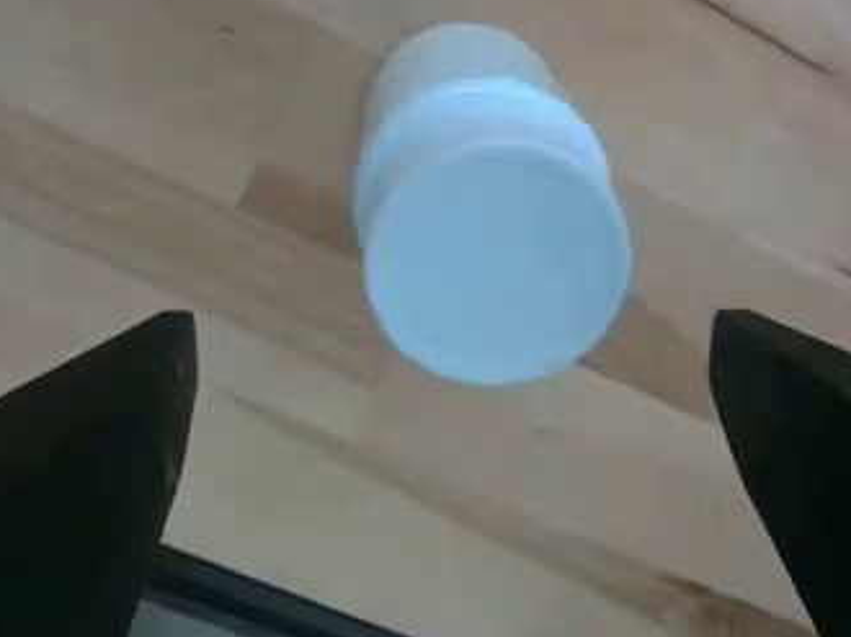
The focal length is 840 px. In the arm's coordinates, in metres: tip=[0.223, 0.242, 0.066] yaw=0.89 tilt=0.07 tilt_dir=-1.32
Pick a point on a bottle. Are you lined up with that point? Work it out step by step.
Bottle: pixel (483, 217)
Where the gripper would land: (476, 343)
Offset right in the picture ≈ 0.000 m
Offset up in the picture ≈ 0.018 m
Picture right, in the arm's axes = (cos(yaw), sin(yaw)) = (cos(0.89), sin(0.89)) = (0.629, 0.777)
Picture up, in the arm's axes = (-sin(yaw), cos(yaw)) = (-0.777, 0.629)
Move = offset right × picture right + offset up × picture up = 0.000 × (0.629, 0.777) + 0.018 × (-0.777, 0.629) = (-0.014, 0.011) m
Goal = tip + move = (0.223, 0.242) + (-0.014, 0.011) = (0.209, 0.253) m
Distance to move = √((-0.014)² + 0.011²) = 0.018 m
Lined up (within 0.02 m)? 0.018 < 0.02, so yes
